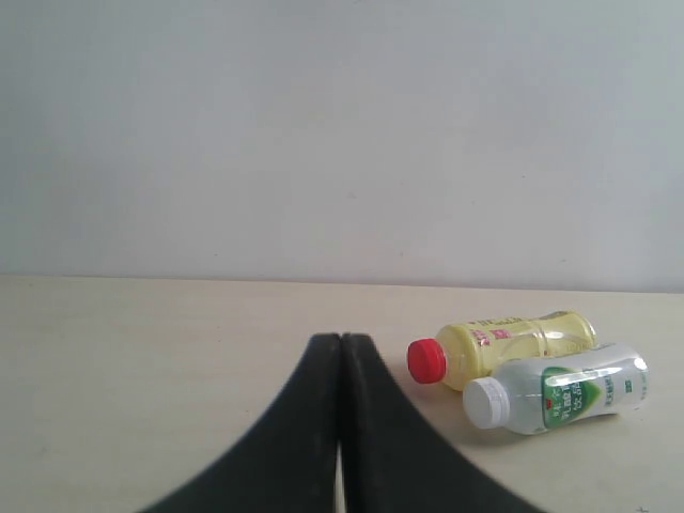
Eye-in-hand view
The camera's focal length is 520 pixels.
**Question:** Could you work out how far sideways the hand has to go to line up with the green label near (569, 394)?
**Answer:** right 19.1 centimeters

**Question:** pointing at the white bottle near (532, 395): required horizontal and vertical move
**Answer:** right 15.7 centimeters, then down 20.7 centimeters

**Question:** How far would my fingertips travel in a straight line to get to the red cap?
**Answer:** 38.9 centimeters

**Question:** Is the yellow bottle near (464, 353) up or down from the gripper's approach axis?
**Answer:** down

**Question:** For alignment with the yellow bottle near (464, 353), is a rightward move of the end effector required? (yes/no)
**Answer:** yes

